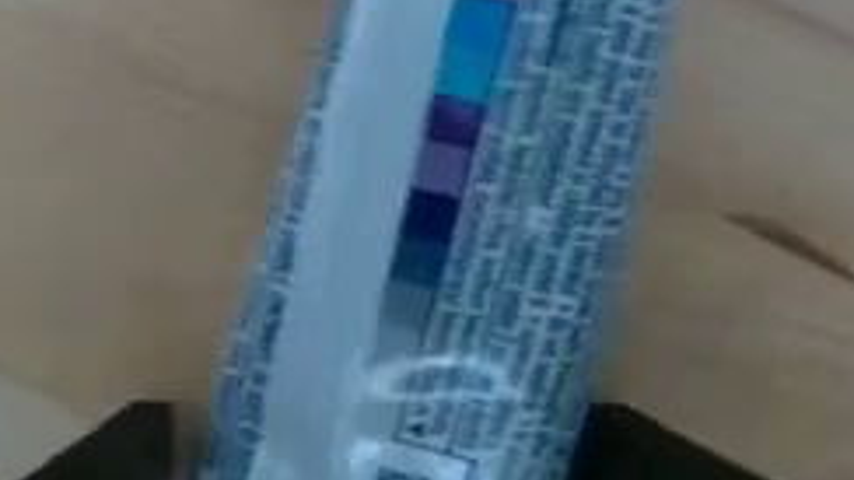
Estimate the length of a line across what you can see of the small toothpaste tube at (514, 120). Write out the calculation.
True size ≈ 2.5 cm
Edge pixels: (321, 75), (641, 150)
Size in pixels = sqrt((641 - 321)^2 + (150 - 75)^2) = 329 px
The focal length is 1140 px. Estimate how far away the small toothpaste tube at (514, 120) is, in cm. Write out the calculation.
Distance from the camera = focal length * true size / size in pixels = 1140 * 2.5 / 329 = 8.7 cm
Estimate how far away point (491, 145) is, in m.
0.085
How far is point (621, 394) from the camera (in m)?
0.099
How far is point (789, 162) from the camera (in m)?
0.092
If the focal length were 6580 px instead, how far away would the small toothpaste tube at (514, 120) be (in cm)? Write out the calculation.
Distance from the camera = focal length * true size / size in pixels = 6580 * 2.5 / 329 = 50.0 cm
